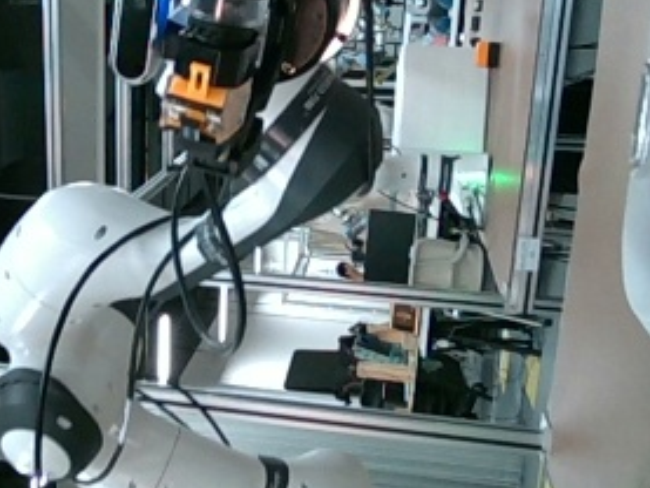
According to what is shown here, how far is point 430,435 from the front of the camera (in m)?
1.642

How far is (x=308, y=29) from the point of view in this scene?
1.633 ft

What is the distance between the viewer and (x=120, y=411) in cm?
82.1

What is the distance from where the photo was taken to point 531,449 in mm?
1620

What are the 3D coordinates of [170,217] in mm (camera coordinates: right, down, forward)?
(-119, -21, 685)

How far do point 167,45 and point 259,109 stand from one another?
3.18 inches

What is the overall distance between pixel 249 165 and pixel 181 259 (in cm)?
14.3

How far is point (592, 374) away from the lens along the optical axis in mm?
1339

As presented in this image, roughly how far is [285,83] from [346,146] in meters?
0.055

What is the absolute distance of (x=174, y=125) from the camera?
0.485 metres

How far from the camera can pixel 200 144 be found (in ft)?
1.634

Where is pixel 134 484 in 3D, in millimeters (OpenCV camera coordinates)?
(-185, 233, 867)

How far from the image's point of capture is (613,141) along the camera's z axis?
132.6cm

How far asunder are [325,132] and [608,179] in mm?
866

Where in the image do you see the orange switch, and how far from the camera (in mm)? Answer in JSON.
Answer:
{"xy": [200, 66], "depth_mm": 450}
